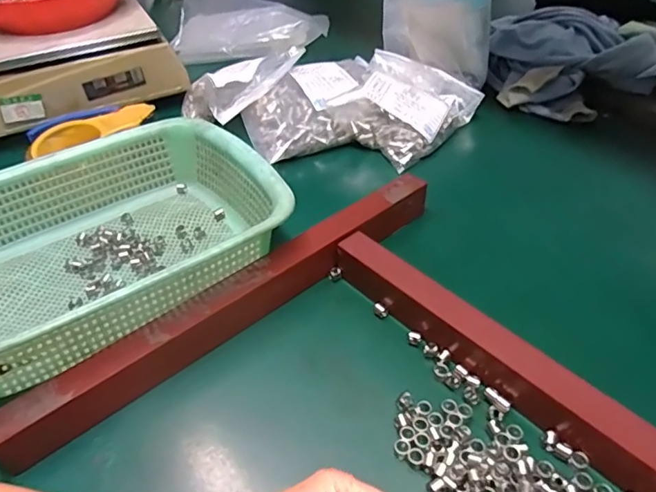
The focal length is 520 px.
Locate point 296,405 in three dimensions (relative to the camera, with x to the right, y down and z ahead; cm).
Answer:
(-2.3, 11.4, 37.2)

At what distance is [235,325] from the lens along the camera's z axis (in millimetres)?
413

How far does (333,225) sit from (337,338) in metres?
0.100

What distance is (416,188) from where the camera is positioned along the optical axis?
1.639 ft

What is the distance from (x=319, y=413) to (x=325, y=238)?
0.147 meters

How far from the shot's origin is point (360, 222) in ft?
1.526

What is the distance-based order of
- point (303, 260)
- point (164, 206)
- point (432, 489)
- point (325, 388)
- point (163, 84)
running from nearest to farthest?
point (432, 489), point (325, 388), point (303, 260), point (164, 206), point (163, 84)

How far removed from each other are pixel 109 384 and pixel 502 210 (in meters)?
0.453

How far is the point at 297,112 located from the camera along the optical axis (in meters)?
0.629

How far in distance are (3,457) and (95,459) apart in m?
0.054

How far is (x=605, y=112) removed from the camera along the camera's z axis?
25.52 inches

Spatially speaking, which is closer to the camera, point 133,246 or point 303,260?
point 303,260

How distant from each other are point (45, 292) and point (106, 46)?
1.150 ft

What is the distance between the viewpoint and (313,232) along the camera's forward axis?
1.479 ft

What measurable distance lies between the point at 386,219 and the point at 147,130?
26.0 centimetres

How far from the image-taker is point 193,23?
919 mm

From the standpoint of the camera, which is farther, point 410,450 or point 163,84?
point 163,84

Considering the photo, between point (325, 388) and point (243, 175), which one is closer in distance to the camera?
point (325, 388)

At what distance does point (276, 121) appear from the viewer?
626 mm

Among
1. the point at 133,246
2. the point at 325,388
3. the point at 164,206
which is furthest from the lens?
the point at 164,206

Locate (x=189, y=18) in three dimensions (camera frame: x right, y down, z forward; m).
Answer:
(-0.251, -0.413, 0.923)

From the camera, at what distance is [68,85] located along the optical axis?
24.75 inches

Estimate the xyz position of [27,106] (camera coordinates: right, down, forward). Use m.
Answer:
(-0.371, -0.172, 0.622)
